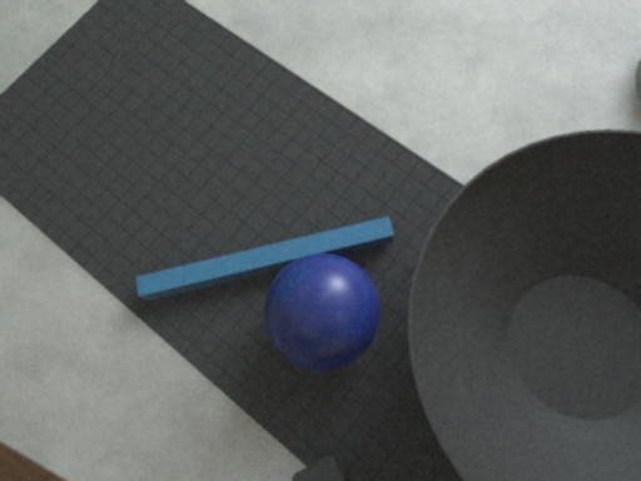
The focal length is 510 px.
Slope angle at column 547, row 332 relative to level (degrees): 0
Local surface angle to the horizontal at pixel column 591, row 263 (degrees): 36
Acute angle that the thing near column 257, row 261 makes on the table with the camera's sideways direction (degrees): 13
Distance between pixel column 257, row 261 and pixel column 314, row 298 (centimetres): 7.3
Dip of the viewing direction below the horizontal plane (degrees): 73
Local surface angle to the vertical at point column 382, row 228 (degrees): 90
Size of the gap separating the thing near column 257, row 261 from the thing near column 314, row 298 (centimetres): 1.0
